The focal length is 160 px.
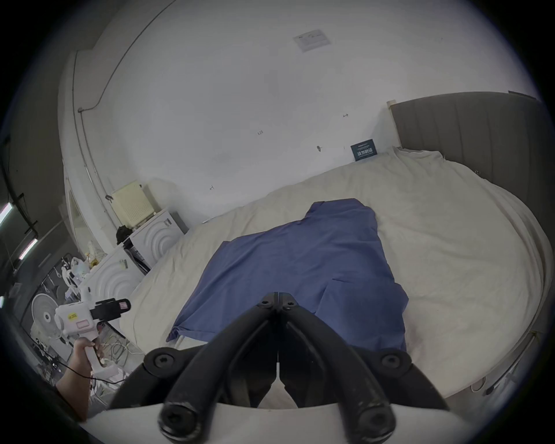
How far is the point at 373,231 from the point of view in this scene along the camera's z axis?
0.384 metres

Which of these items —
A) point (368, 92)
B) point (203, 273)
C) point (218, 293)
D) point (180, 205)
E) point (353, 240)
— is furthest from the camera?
point (180, 205)

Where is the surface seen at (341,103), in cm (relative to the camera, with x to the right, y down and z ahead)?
(43.7, -80.7, 87.5)

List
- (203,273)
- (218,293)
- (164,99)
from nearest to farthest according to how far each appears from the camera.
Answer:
1. (218,293)
2. (203,273)
3. (164,99)

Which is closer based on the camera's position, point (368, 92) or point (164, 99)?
point (368, 92)

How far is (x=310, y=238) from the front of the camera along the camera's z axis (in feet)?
1.633

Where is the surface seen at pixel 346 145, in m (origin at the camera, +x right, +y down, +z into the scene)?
(0.491, -0.543, 1.017)

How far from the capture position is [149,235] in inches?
48.43

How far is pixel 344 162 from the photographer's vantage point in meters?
1.082

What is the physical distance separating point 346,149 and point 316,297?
1.064 metres

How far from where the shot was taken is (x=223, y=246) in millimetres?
745

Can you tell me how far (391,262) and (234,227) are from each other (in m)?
0.814

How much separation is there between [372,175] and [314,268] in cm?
56.9

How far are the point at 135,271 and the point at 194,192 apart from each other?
93.4 centimetres

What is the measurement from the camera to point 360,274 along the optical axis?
0.306 meters

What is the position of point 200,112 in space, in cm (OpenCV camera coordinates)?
(-63.8, -90.8, 106.8)

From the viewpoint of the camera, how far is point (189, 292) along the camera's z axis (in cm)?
54.3

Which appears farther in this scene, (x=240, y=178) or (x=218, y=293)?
(x=240, y=178)

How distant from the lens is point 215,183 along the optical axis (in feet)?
4.540

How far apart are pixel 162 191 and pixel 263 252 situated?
1.690 meters

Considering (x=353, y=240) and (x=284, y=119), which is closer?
(x=353, y=240)

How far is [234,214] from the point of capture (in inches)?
47.32

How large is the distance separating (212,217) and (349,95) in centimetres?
161.3
